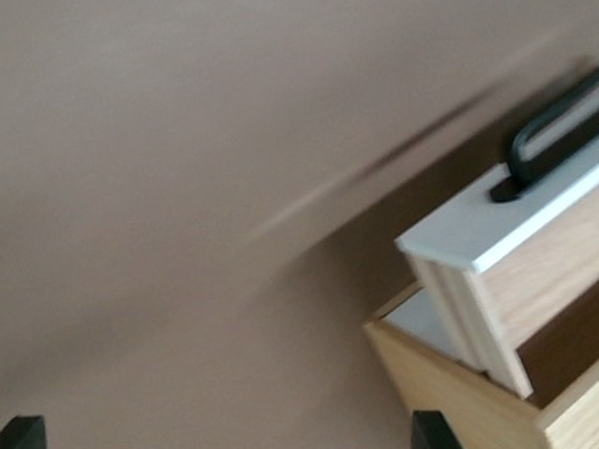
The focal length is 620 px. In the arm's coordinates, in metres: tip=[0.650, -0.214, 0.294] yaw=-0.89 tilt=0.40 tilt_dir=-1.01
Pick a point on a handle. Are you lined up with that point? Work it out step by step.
Handle: pixel (526, 169)
Where the gripper would land: (93, 231)
Error right in the picture ≈ 0.240 m
Error up in the picture ≈ 0.044 m
Picture right, in the arm's axes = (cos(yaw), sin(yaw)) = (cos(-0.89), sin(-0.89)) = (0.629, -0.777)
Picture up, in the arm's axes = (-sin(yaw), cos(yaw)) = (0.777, 0.629)
Move = error right × picture right + error up × picture up = 0.240 × (0.629, -0.777) + 0.044 × (0.777, 0.629) = (0.185, -0.159) m
Goal = tip + move = (0.650, -0.214) + (0.185, -0.159) = (0.835, -0.373) m
Distance to move = √(0.185² + (-0.159)²) = 0.244 m
Lined up (within 0.02 m)? 0.244 ≥ 0.02, so no
